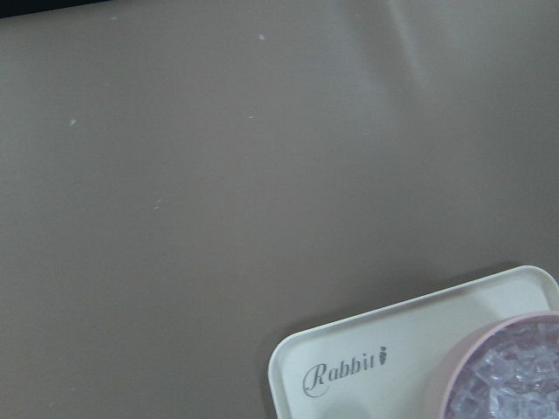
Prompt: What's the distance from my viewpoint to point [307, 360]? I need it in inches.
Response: 15.2 in

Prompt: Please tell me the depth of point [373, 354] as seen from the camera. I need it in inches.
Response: 15.5 in

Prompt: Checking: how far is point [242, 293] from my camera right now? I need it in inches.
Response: 15.5 in

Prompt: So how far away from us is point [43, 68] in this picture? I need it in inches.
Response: 16.5 in

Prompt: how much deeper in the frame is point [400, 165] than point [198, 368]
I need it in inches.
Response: 2.2 in

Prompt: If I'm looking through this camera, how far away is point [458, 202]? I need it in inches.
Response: 17.1 in

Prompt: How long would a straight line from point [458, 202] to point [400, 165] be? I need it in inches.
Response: 2.9 in

